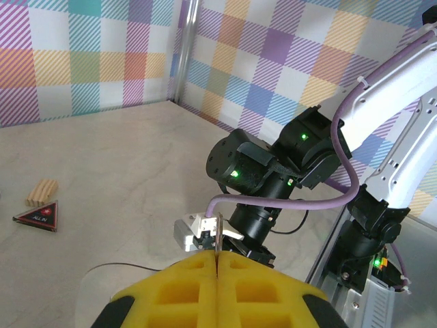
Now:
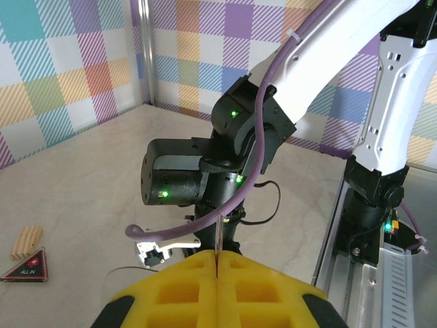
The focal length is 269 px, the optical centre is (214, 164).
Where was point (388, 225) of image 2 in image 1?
[377, 261]
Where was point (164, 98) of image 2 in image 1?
[188, 99]
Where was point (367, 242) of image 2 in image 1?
[356, 270]
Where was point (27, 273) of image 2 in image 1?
[39, 220]
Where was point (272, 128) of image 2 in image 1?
moved
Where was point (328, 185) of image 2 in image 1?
[328, 213]
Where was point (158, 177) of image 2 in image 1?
moved
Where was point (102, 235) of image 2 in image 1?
[112, 204]
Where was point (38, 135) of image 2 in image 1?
[67, 102]
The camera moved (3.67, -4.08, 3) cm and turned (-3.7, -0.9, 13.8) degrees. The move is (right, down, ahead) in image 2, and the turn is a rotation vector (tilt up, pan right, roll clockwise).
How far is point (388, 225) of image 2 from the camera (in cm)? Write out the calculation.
Same point in image 1: (377, 261)
Lens distortion: small
Without the rotation = (377, 261) rotated by (3.7, 0.9, -13.8) degrees = (396, 201)
Disparity in y = 201 - 225 = -24 px
Pixels from centre = 201 - 164 = 37 px
Depth = (focal length · move down - pixels from centre · move ahead) / disparity = (269 · (-4.08) - 37 · 3) / (-24) = (-1097.52 - 111) / (-24) = -1208.52 / (-24) = 50.4 cm
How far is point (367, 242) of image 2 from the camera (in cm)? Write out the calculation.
Same point in image 1: (356, 270)
Lens distortion: small
Without the rotation = (356, 270) rotated by (3.7, 0.9, -13.8) degrees = (378, 215)
Disparity in y = 215 - 242 = -27 px
Pixels from centre = 215 - 164 = 51 px
Depth = (focal length · move down - pixels from centre · move ahead) / disparity = (269 · (-4.08) - 51 · 3) / (-27) = (-1097.52 - 153) / (-27) = -1250.52 / (-27) = 46.3 cm
